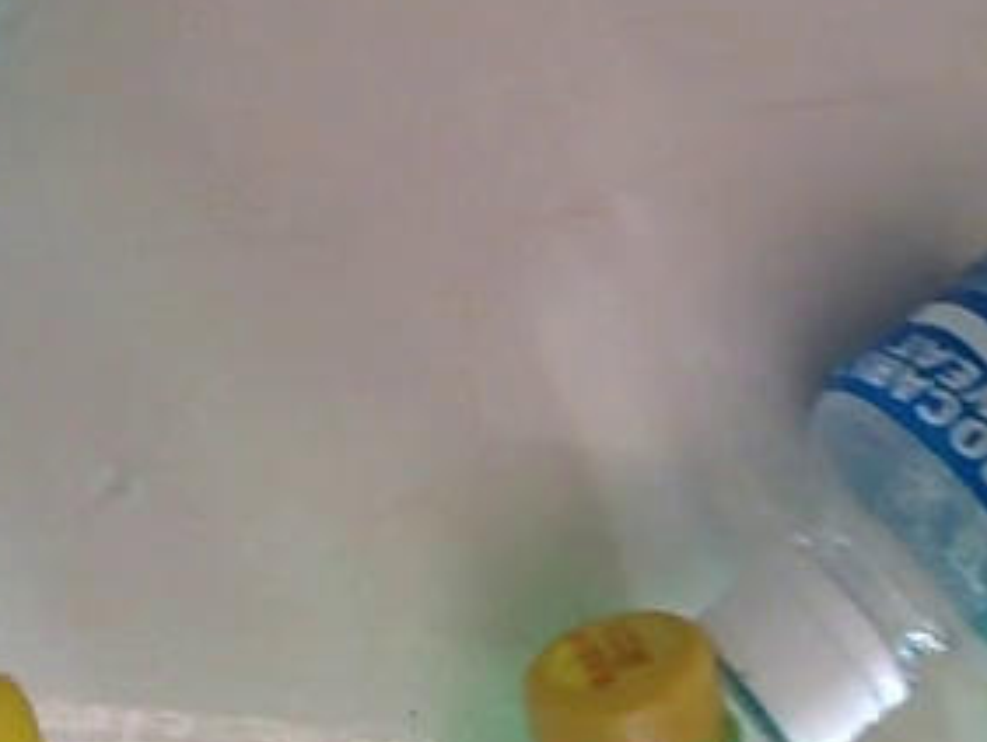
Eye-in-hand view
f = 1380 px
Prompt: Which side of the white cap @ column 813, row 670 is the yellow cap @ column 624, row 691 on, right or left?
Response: Left.

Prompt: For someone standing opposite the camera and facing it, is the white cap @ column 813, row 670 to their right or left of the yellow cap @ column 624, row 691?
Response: Left.

